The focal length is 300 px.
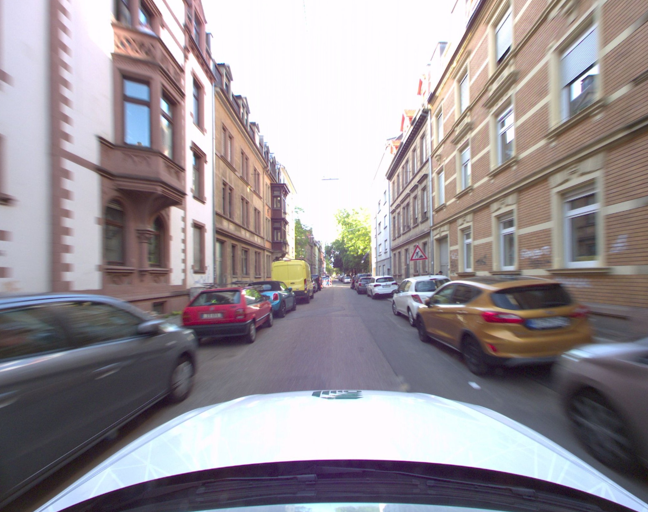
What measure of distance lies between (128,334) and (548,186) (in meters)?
9.96

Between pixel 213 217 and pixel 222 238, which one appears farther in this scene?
pixel 222 238

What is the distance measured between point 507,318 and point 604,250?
14.0 ft

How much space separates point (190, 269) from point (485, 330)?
1234cm

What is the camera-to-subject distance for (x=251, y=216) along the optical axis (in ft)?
76.2

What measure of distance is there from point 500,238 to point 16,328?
12.2m

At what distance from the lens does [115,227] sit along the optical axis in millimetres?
9499

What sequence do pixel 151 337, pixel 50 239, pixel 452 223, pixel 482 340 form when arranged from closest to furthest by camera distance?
1. pixel 151 337
2. pixel 482 340
3. pixel 50 239
4. pixel 452 223

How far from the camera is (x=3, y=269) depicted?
5875mm

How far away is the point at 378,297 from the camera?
21050mm

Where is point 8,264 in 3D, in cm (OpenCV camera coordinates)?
(-598, 19, 597)

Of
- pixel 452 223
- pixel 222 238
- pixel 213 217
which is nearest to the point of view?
pixel 452 223

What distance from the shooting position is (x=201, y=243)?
14.8m

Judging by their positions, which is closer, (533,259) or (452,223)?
(533,259)

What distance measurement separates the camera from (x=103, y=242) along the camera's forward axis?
323 inches

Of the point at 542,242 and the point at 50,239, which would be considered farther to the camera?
the point at 542,242

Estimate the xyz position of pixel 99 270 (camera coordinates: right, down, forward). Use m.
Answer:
(-5.77, 0.39, 7.99)

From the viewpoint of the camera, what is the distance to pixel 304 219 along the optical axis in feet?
186

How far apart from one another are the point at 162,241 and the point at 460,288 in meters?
10.3

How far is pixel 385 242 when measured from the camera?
35.3 meters

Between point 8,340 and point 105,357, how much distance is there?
1.98 ft

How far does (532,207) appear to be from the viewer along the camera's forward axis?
29.0 feet

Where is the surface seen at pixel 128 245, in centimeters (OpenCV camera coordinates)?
(-588, -28, 940)
